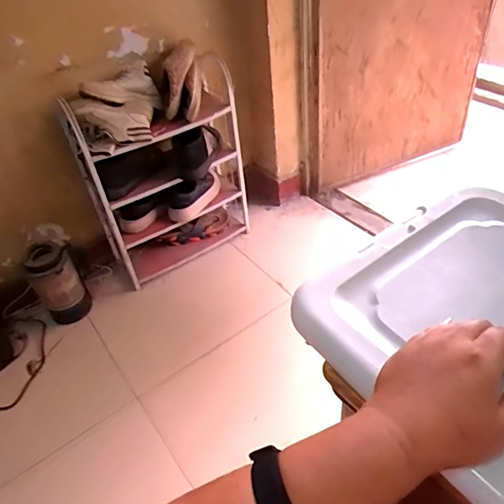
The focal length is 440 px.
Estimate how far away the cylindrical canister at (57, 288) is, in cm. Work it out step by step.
Edge pixels: (35, 244), (77, 321)
Real span: about 29.2 cm
Span in the image = sqrt((77 - 35)^2 + (321 - 244)^2) = 88 px
Depth = focal length * real span / span in the image = 440 * 29.2 / 88 = 146.0 cm
